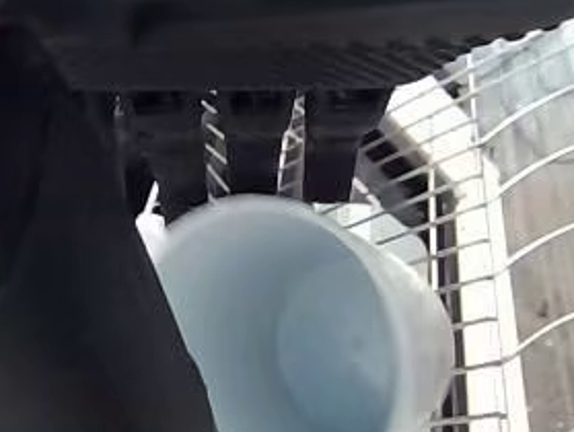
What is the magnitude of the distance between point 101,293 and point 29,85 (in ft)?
0.07

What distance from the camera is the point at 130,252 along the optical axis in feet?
0.22

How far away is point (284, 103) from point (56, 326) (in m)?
0.10

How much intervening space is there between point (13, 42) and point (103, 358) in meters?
0.03

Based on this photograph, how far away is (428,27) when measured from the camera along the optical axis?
6.6 cm

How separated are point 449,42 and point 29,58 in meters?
0.05

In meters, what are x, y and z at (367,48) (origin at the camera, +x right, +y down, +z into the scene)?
(0.010, -0.021, 0.080)

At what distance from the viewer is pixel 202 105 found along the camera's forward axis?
14.7 cm

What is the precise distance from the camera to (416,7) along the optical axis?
0.202 ft

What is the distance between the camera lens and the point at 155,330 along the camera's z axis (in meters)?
0.07

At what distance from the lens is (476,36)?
0.228 feet

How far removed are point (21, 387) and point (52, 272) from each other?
11 millimetres

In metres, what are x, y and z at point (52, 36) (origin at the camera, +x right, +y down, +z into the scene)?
(-0.024, -0.018, 0.060)

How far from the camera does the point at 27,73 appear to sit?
55 millimetres

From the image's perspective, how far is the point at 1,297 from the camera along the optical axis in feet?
0.17

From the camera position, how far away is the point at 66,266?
5.7 centimetres

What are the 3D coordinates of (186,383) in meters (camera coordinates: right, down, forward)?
(-0.013, 0.021, 0.081)
